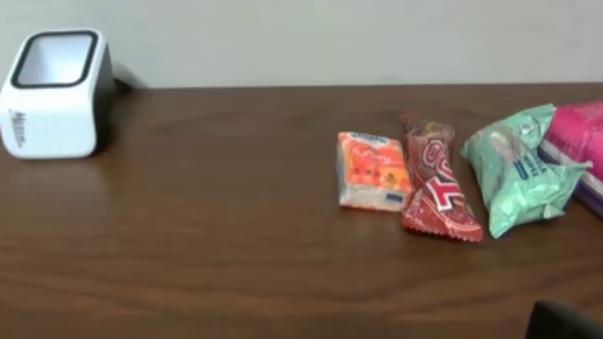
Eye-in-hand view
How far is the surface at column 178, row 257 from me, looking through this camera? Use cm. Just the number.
36
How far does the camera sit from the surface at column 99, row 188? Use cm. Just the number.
43
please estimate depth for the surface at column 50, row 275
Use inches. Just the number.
13
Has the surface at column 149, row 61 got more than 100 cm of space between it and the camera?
No
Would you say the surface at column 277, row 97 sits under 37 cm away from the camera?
No
